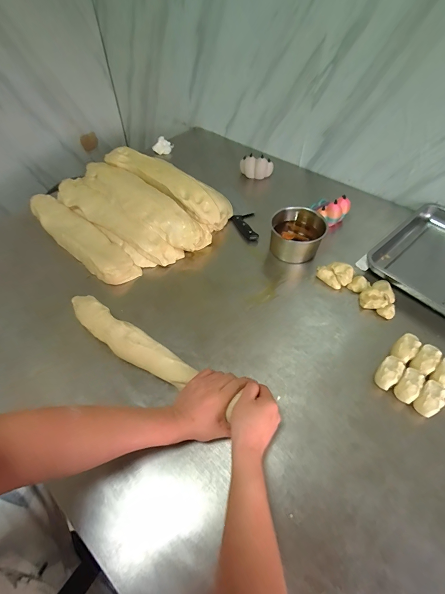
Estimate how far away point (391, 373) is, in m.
0.601
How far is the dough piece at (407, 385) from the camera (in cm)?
60.2
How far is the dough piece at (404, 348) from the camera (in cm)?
65.2
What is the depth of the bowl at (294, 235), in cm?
87.3
